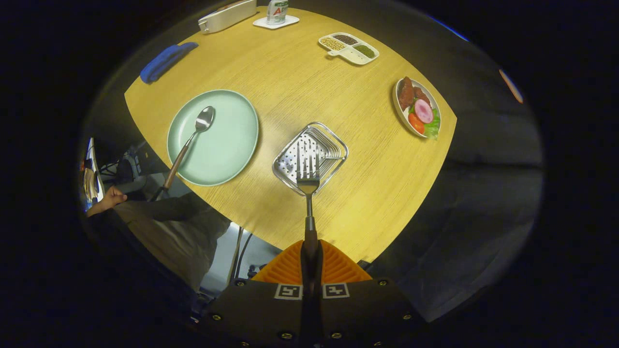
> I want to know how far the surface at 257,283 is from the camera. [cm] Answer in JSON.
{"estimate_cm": 6}
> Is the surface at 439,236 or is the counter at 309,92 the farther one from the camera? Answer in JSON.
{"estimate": "surface at 439,236"}
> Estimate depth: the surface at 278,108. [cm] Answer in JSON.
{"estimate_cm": 28}
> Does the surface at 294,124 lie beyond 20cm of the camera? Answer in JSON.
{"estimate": true}
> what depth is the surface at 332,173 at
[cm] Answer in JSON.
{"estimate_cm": 31}
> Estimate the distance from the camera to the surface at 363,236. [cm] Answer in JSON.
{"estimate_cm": 35}
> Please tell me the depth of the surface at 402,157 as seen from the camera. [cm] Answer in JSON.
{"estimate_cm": 34}
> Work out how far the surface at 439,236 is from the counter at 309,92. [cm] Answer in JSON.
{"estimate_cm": 70}
